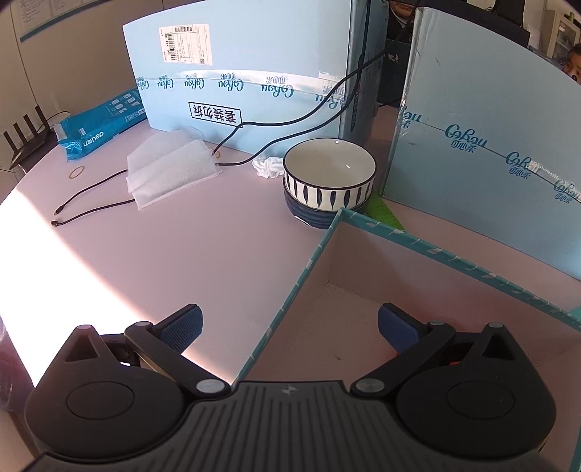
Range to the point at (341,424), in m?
0.047
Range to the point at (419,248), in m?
0.187
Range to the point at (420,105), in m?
0.236
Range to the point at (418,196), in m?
0.327
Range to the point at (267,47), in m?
0.267
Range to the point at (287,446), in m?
0.041
